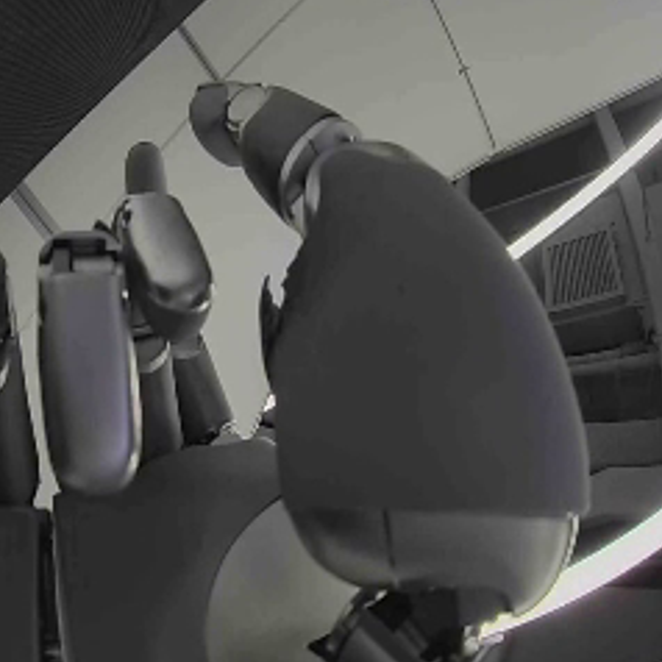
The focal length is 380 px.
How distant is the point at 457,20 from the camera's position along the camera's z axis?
3.937 feet

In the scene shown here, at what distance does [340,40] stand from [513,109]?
0.773m

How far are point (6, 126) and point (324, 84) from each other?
3.788 feet

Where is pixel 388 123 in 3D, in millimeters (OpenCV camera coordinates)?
(251, -651, 1397)

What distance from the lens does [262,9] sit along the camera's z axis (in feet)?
3.800

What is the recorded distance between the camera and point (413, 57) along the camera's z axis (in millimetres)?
1277

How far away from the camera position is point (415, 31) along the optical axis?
123.2cm

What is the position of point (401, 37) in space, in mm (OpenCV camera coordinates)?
(316, -878, 1242)

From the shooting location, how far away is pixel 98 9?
1.108 feet

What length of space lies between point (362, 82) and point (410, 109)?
0.707ft

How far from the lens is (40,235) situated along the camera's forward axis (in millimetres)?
930

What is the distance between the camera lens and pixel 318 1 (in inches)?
46.13

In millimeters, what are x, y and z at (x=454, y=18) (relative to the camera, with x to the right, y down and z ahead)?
(532, -921, 1196)

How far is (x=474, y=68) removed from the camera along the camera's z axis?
1.296 meters

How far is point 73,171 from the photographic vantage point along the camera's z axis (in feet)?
3.267
